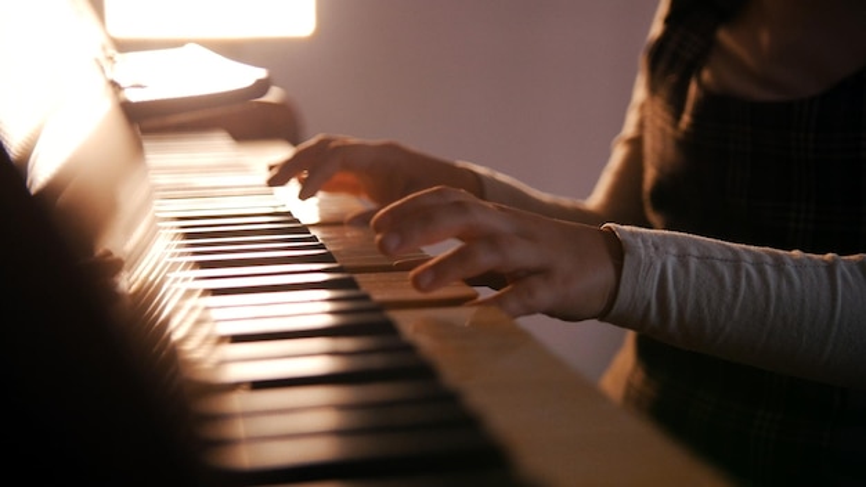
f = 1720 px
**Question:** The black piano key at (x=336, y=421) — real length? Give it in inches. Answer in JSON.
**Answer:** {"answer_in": 3.3}

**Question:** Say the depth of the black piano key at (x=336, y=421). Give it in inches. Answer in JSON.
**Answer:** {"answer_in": 21.3}

